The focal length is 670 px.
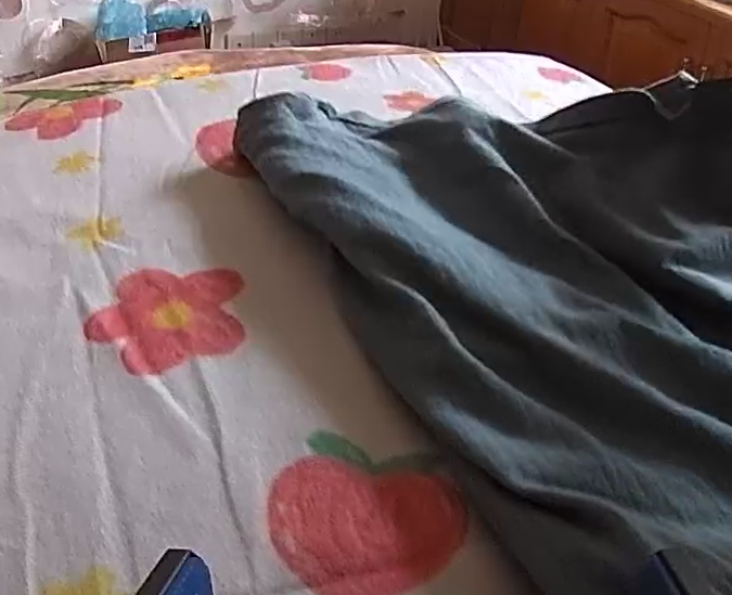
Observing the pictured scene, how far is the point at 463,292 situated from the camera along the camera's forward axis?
206 millimetres

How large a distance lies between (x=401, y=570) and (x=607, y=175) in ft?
0.566

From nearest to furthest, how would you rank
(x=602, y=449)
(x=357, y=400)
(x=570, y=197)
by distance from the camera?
(x=602, y=449), (x=357, y=400), (x=570, y=197)

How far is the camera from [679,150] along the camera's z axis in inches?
9.24

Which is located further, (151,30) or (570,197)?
(151,30)

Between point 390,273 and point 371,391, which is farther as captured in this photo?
point 390,273

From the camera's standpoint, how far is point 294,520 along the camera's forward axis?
0.155 meters

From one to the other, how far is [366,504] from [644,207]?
0.500 ft

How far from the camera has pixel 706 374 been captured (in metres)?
0.180

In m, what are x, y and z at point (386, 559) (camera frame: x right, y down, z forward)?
(0.004, 0.060, 0.147)

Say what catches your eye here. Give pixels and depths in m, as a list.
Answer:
- teal pants (603, 337): 0.195 m
- bed (5, 359): 0.194 m

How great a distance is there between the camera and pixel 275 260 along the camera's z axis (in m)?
0.243

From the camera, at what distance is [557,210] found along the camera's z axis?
24.3 cm

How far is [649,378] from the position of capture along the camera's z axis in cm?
18.5

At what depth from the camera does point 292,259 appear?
244 millimetres

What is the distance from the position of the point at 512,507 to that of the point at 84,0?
197.4 centimetres

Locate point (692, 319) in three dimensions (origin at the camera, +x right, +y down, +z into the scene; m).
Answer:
(0.108, 0.005, 0.205)

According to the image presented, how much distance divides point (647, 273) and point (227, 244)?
0.498ft
